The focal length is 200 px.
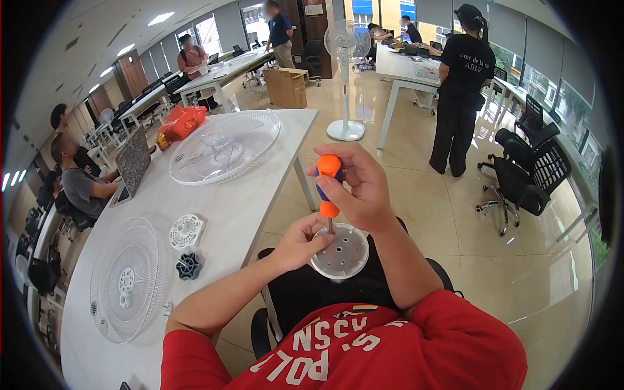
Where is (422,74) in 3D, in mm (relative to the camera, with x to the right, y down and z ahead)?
(1067, -1153, 1400)

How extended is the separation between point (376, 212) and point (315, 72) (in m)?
4.400

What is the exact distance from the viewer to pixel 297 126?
2.585 feet

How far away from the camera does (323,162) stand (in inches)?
8.59

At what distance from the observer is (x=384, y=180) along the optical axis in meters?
0.228

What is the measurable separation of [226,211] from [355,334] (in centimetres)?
45.2

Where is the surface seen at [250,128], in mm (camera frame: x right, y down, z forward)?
(-247, -283, 775)

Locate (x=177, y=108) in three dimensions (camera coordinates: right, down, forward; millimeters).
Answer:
(-894, -595, 1037)

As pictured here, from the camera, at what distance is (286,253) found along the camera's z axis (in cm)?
33.8

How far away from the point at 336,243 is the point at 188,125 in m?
1.008

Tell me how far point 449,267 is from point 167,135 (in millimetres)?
1940

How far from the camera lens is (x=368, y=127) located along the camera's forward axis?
6.714 feet

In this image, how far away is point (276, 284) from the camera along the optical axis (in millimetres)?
570

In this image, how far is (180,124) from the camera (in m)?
0.876

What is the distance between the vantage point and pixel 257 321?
510 mm

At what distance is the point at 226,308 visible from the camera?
29.0cm

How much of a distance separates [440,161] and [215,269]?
190.5cm

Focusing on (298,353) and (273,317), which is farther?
(273,317)

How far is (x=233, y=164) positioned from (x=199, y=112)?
606 millimetres
